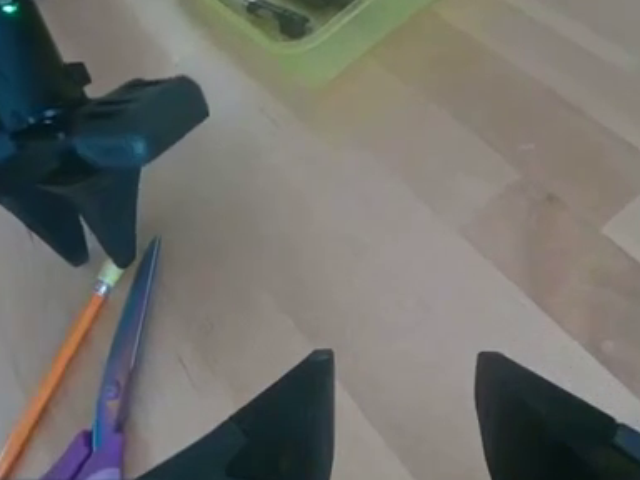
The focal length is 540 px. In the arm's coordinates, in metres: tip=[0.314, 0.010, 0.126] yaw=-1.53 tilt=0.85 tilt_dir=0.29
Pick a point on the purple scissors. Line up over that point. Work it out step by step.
Purple scissors: at (89, 462)
Going straight down, the gripper lands at: (471, 472)
Gap right in the image ≈ -0.179 m
Gap up in the image ≈ 0.008 m
Image right, in the arm's axes = (cos(yaw), sin(yaw)) = (cos(-1.53), sin(-1.53)) = (0.041, -0.999)
Image up, in the arm's axes = (-sin(yaw), cos(yaw)) = (0.999, 0.041)
Move = gap right × image right + gap up × image up = -0.179 × (0.041, -0.999) + 0.008 × (0.999, 0.041) = (0.001, 0.179) m
New position = tip + move = (0.314, 0.010) + (0.001, 0.179) = (0.315, 0.189) m
Distance to move = √(0.001² + 0.179²) = 0.179 m
Lined up before moving (within 0.02 m)? 0.179 ≥ 0.02, so no
